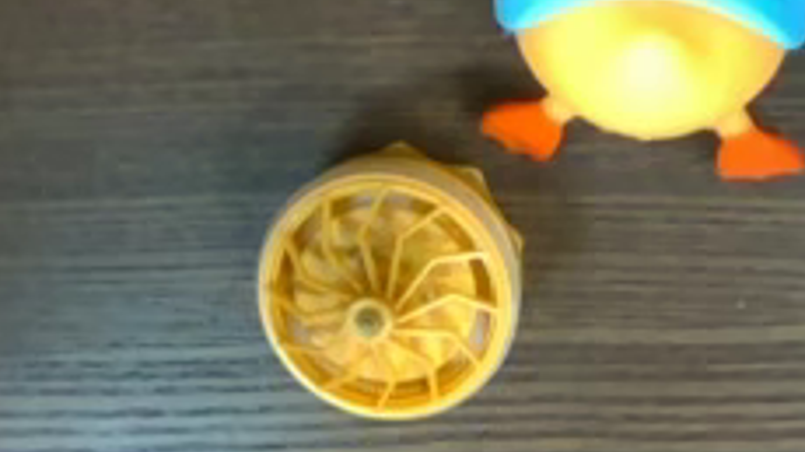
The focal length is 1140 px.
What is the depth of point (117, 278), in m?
0.25
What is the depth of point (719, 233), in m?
0.23
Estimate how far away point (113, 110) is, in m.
0.24
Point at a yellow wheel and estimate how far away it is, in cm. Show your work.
Position in the image: (393, 247)
Opposite edges: (390, 152), (390, 418)
Size in the image = 418 - 152 = 266 px
True size ≈ 5.2 cm
Distance from the camera = focal length × true size / size in the image = 1140 × 5.2 / 266 = 22.3 cm
